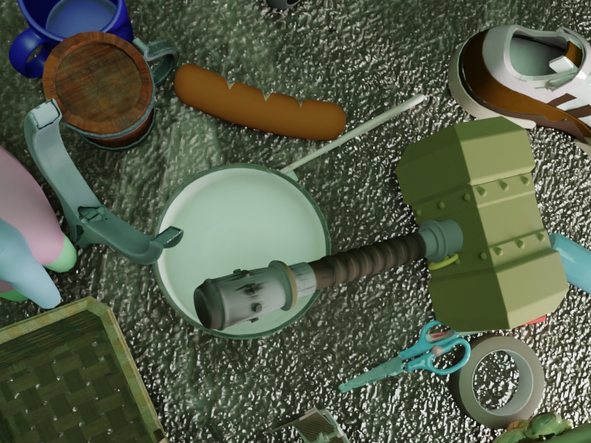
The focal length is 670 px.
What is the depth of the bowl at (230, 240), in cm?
61.0
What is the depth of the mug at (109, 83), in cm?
57.3
